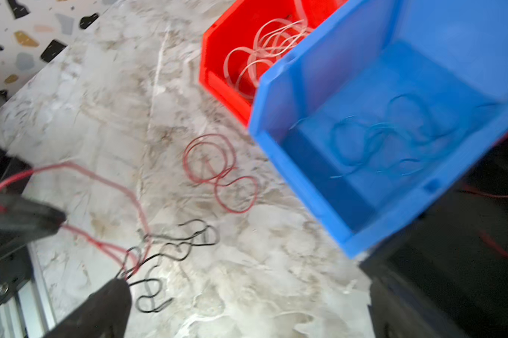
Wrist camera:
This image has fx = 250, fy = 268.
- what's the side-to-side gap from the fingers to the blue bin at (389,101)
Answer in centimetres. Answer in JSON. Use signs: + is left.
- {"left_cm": -16.3}
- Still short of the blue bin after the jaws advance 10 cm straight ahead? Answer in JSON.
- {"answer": true}
